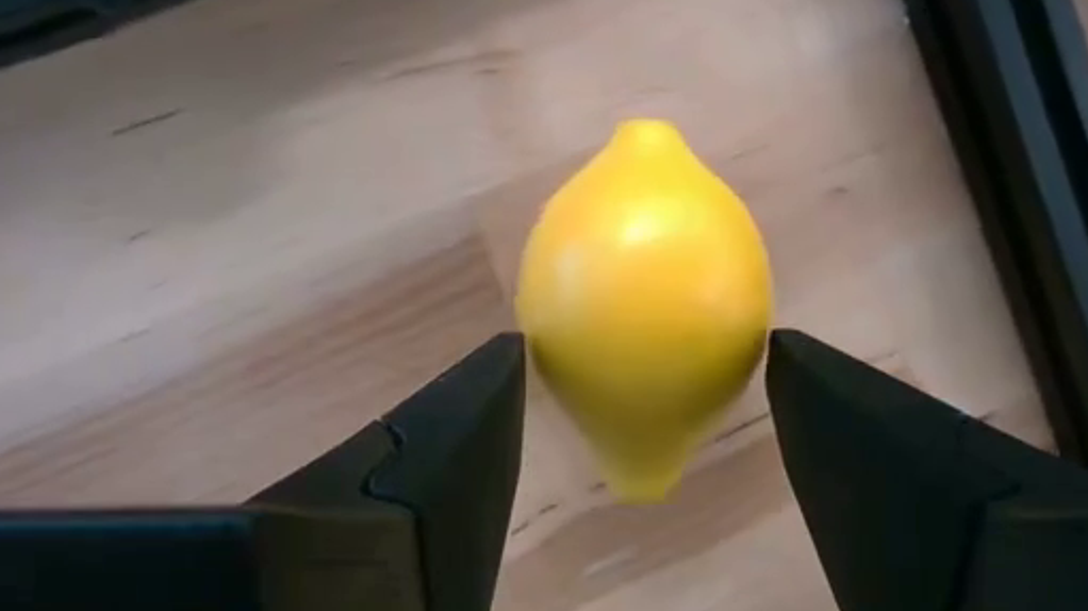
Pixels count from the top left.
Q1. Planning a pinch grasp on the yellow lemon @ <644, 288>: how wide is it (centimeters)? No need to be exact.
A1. 4

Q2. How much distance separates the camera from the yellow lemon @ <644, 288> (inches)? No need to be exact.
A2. 4

